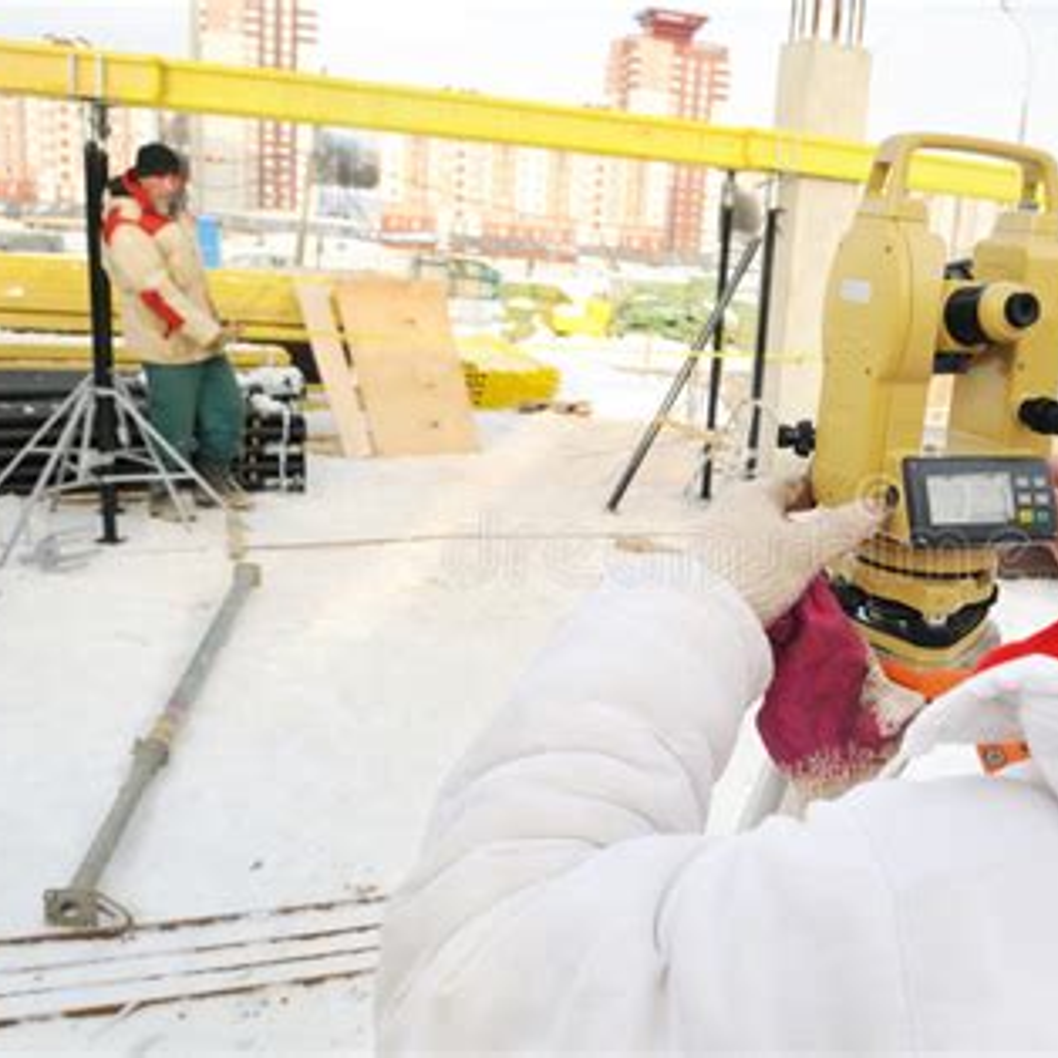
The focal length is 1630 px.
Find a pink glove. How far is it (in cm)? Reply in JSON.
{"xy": [830, 699], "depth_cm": 101.9}
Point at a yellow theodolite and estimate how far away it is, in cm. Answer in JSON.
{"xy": [985, 406], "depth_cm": 119.5}
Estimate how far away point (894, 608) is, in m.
1.115
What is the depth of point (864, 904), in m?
0.791
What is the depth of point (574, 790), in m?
0.842
